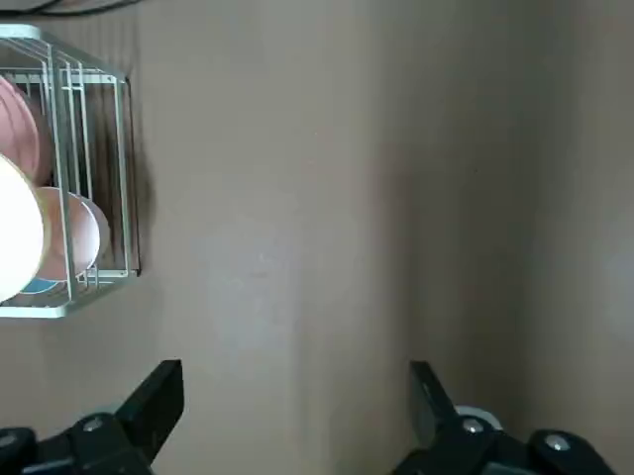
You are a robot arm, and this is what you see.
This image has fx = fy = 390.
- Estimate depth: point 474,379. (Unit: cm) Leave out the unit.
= 61.9
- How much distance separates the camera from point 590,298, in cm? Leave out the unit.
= 59.3
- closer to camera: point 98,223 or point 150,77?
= point 98,223
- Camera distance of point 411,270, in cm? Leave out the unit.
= 59.8
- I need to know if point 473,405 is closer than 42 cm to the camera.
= nope
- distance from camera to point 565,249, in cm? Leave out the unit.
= 58.4
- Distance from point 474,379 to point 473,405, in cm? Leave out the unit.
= 4.5
